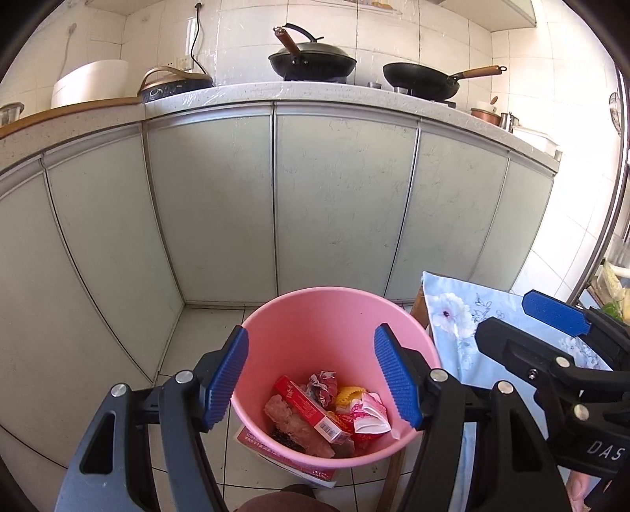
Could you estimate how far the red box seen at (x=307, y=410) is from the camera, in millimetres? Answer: 303 millimetres
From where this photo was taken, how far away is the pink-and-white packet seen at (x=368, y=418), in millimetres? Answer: 286 millimetres
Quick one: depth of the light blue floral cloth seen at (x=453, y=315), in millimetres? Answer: 293 millimetres
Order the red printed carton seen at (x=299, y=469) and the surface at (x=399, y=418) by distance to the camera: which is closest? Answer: the surface at (x=399, y=418)
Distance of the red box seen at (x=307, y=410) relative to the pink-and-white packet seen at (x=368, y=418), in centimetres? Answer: 8.7 centimetres
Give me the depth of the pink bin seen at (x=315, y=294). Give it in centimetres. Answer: 32.0 centimetres
